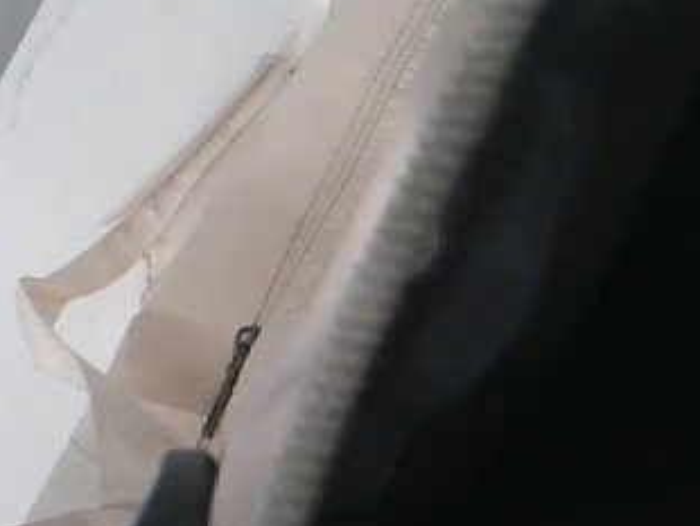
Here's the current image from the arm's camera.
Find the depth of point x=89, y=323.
~49.8 cm
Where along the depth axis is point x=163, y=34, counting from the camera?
~57.6 cm
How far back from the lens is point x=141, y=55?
~58.1 cm
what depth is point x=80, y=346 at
~49.5 cm
